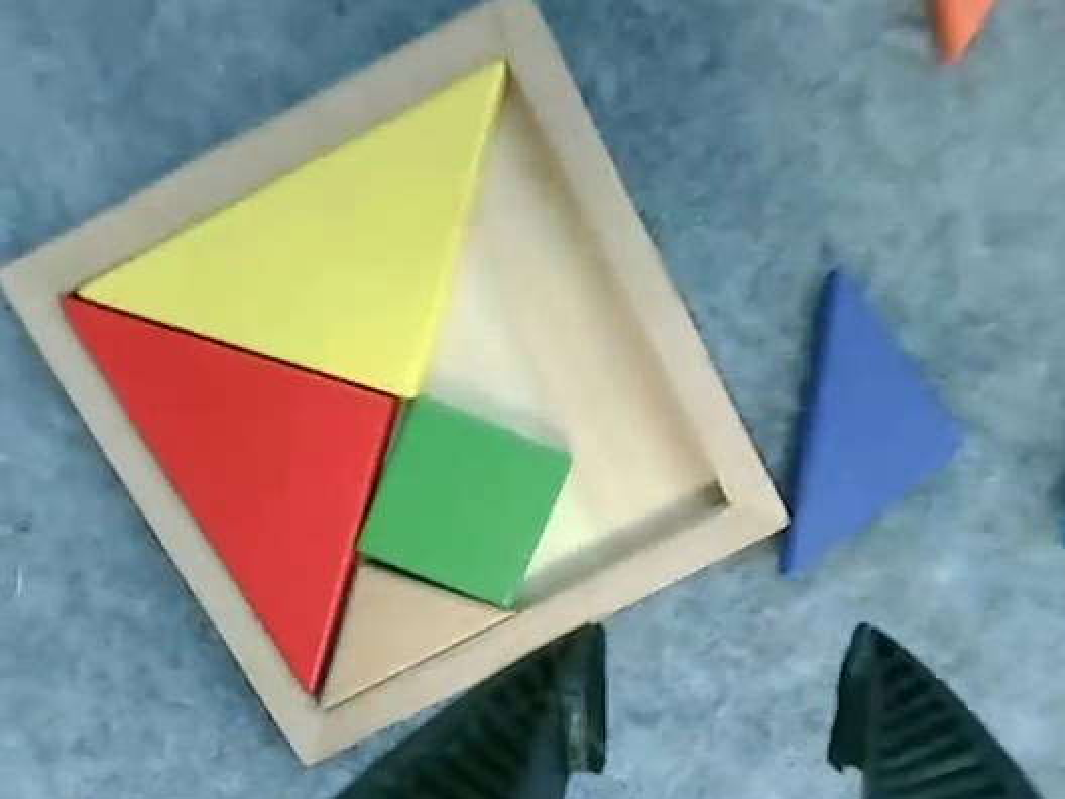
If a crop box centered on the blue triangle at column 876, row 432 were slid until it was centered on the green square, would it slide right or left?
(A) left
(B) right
A
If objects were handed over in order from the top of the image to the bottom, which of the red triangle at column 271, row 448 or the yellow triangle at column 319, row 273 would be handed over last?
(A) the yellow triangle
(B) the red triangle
B
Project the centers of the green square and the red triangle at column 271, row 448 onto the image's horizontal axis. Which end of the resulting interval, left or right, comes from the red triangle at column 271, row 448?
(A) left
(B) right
A
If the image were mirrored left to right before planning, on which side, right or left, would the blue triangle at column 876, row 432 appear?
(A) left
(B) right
A
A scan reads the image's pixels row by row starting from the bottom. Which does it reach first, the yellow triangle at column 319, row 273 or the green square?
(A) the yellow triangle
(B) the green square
B
